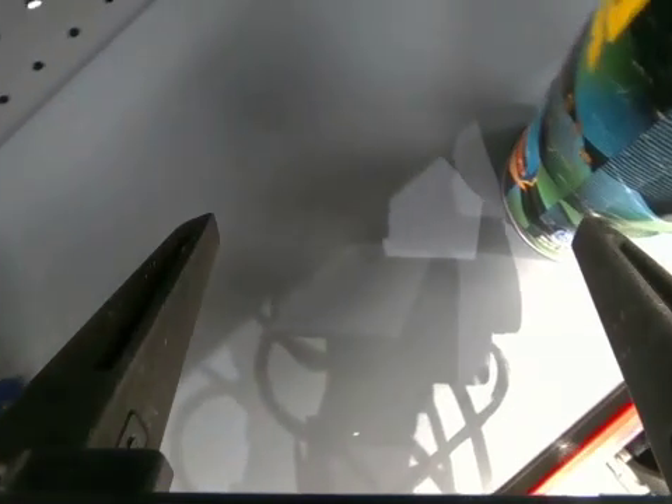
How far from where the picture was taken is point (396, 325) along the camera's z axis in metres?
0.195

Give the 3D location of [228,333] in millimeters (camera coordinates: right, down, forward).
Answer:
(-48, 37, 208)

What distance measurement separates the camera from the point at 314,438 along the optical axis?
19.6cm

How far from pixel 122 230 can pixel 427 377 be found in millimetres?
157

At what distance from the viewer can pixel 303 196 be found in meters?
0.208

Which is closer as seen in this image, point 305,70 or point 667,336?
point 667,336

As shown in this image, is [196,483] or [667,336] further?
[196,483]

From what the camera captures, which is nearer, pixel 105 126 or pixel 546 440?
pixel 546 440

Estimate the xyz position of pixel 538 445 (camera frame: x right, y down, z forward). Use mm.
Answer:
(82, 79, 179)

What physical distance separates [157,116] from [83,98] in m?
0.042

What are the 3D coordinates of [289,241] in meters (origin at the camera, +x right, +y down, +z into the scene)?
(-0.021, -0.005, 0.207)

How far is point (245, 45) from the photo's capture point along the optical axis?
221 mm

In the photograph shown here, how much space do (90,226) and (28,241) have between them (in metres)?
0.034

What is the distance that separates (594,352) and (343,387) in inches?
4.10

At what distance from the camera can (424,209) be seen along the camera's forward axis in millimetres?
198

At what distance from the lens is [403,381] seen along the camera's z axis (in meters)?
0.192

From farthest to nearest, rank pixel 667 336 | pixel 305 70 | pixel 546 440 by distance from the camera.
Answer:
pixel 305 70
pixel 546 440
pixel 667 336

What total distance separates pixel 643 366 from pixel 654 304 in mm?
13

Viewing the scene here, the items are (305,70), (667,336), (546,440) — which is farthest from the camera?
(305,70)

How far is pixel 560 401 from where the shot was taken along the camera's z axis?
7.07 inches

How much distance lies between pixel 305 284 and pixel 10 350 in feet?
0.495

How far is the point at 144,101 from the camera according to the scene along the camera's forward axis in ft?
0.747

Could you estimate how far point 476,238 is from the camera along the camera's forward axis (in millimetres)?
192
